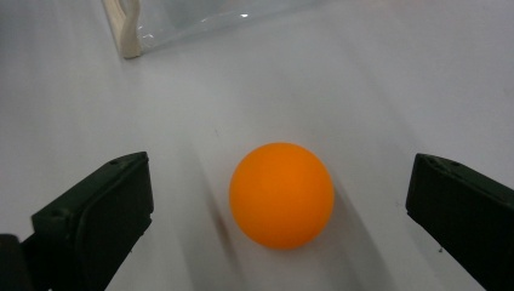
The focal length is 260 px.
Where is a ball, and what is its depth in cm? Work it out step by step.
Pixel: (281, 195)
Opposite edges: (281, 143), (281, 249)
Size in the image = 249 − 143 = 106 px
True size ≈ 3.7 cm
Depth = focal length × true size ÷ size in the image = 260 × 3.7 ÷ 106 = 9.1 cm
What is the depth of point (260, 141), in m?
0.131
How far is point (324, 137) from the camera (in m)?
0.132
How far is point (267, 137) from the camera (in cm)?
13.2
